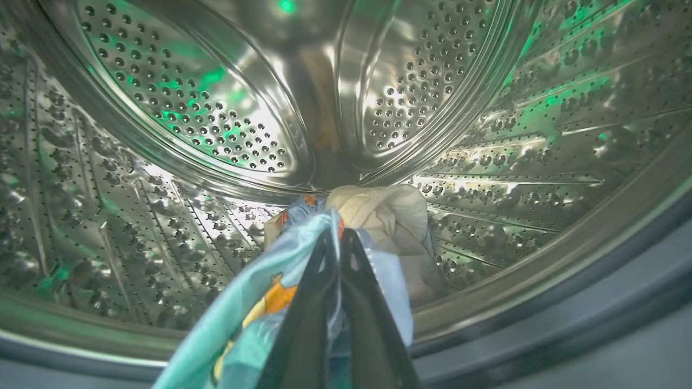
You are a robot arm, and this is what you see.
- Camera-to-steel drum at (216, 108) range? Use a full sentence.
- In this image, the depth of the steel drum at (216, 108) is roughly 34.6 centimeters.
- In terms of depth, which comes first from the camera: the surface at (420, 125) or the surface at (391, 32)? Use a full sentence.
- Comparing how far the surface at (420, 125) and the surface at (391, 32) are from the camera, the nearer is the surface at (391, 32).
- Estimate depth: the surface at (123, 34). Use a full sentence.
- The camera is separated from the surface at (123, 34) by 28.3 centimeters.
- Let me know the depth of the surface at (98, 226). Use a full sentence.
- In camera coordinates, the surface at (98, 226) has a depth of 24.8 centimeters.
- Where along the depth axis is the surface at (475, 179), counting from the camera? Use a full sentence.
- Along the camera's viewing axis, the surface at (475, 179) is 31.1 centimeters out.
